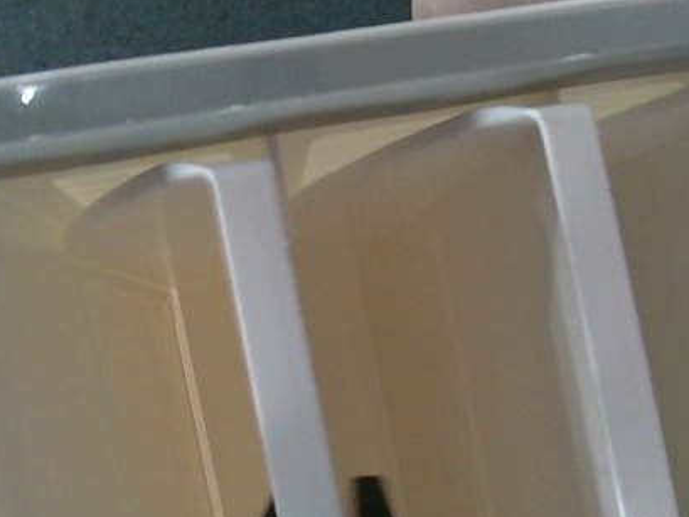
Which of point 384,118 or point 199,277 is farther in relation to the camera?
point 199,277

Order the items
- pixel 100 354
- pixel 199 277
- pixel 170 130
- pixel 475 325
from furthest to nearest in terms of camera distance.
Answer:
pixel 199 277, pixel 100 354, pixel 475 325, pixel 170 130

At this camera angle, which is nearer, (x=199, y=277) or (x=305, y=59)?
(x=305, y=59)

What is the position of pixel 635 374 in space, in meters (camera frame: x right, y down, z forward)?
(0.060, 0.024, 0.131)

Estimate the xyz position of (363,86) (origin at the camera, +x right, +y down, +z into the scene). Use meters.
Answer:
(0.004, -0.032, 0.125)

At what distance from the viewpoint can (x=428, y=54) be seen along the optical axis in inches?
4.98

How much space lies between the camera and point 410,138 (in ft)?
0.472

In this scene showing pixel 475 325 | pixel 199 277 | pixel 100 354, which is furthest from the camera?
pixel 199 277

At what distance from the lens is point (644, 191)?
21.6 cm

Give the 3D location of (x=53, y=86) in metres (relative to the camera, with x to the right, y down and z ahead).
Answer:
(-0.051, -0.030, 0.117)

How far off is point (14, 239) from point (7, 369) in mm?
30

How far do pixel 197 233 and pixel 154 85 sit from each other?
0.216 feet

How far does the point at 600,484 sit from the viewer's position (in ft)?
0.450

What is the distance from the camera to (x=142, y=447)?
227mm

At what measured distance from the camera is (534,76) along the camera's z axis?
132 mm

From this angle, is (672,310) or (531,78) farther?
(672,310)

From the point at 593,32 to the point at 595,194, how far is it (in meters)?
0.033

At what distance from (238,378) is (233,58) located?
20.9cm

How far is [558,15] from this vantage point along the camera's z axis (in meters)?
0.130

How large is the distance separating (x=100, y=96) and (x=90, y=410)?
0.104 m

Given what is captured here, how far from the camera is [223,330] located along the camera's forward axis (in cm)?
31.0

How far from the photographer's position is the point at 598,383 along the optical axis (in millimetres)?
132
